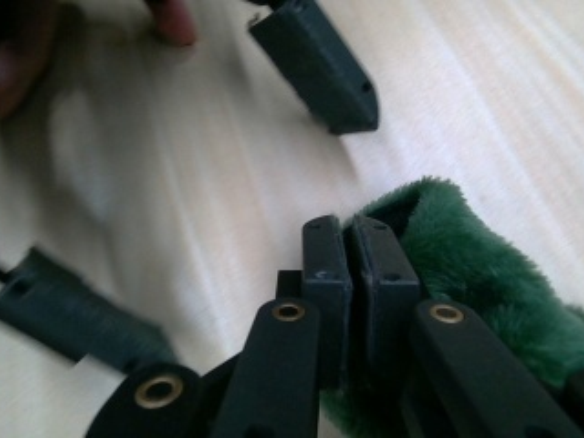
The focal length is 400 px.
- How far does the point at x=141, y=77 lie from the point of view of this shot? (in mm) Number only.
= 145
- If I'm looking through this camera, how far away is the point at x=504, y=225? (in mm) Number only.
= 116
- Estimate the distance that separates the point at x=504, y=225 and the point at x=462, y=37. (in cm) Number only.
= 7
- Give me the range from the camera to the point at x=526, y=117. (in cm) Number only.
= 13
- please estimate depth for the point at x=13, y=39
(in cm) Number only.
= 11
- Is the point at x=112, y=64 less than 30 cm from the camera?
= Yes.
